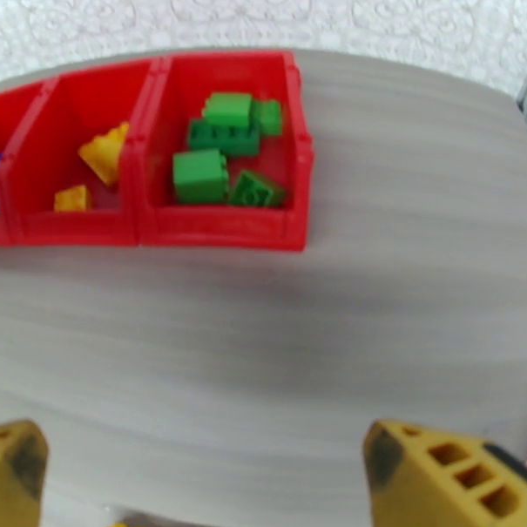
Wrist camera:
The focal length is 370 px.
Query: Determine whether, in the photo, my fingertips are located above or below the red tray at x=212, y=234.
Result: The fingertips appear below the red tray at x=212, y=234 in the photo.
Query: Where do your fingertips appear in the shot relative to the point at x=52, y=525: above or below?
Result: The fingertips appear above the point at x=52, y=525 in the shot.
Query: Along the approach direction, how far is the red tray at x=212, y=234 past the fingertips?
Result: It's 17.8 centimeters.
